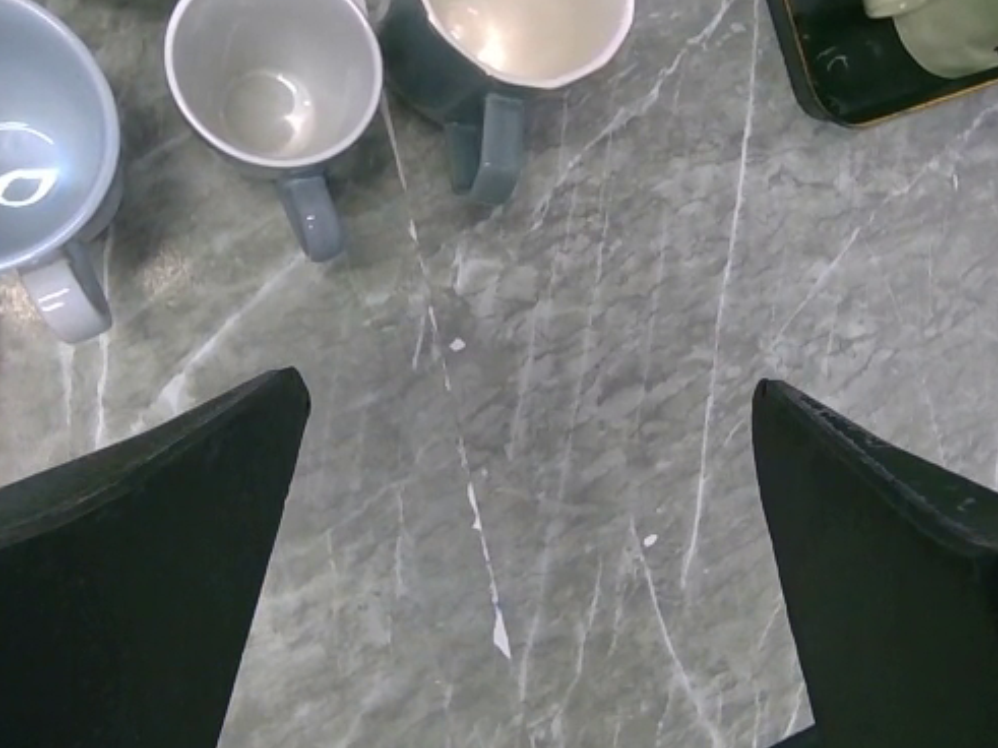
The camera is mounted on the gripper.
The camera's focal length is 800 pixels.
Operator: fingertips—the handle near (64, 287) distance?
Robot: Approx. 17.1cm
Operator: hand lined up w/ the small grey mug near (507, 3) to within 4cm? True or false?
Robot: False
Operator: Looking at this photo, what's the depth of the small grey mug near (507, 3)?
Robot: Approx. 34.9cm
